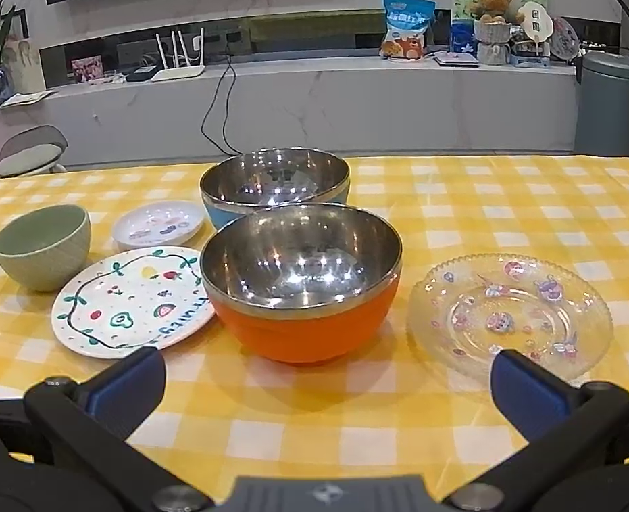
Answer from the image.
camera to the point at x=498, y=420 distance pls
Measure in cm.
26.4 cm.
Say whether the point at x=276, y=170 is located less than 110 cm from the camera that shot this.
Yes.
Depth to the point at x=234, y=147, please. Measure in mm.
1776 mm.
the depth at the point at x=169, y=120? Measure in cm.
174.3 cm.
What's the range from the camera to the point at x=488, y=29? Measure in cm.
156.1 cm.
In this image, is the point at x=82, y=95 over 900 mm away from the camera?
Yes.
